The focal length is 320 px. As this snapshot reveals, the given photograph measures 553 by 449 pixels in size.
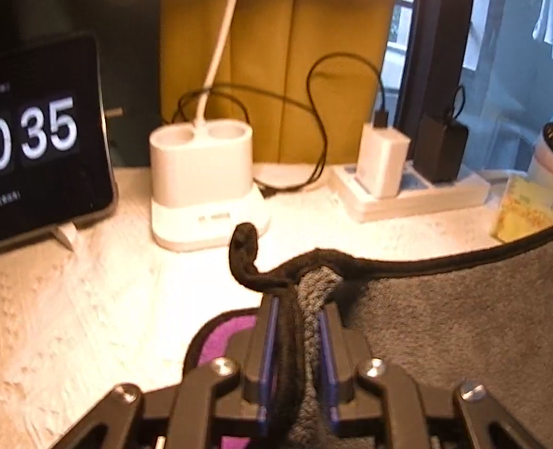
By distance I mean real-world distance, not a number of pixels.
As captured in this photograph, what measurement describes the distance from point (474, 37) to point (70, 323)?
238.5 cm

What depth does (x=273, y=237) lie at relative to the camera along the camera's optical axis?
0.269 m

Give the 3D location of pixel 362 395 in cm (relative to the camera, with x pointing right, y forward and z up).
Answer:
(2.2, 7.2, -4.4)

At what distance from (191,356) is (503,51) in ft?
7.859

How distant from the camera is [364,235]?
0.276 metres

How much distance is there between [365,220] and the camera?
0.291 metres

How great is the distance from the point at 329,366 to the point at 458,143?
296 mm

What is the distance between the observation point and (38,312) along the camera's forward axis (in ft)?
0.592

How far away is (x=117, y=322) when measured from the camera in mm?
186

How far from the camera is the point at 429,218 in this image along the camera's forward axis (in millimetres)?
302

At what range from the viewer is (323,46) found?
0.271 meters

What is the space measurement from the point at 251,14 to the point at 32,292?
0.300 m

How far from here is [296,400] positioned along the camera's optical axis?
9.6cm

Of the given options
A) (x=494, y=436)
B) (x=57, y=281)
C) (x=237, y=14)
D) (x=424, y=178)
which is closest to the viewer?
(x=494, y=436)

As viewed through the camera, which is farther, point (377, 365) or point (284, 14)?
point (284, 14)

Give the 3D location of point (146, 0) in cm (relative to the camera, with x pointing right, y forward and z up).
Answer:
(-13.1, 23.9, 21.9)

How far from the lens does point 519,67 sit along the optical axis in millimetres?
1449

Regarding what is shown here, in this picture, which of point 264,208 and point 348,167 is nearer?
point 264,208

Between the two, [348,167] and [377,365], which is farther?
[348,167]

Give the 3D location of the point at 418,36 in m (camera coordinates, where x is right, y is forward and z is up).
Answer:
(0.213, 0.394, 0.289)

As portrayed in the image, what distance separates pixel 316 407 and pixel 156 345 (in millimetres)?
120

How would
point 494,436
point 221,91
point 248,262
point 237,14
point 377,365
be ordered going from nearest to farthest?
point 494,436 < point 377,365 < point 248,262 < point 237,14 < point 221,91

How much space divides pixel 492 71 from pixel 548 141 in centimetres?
198.8
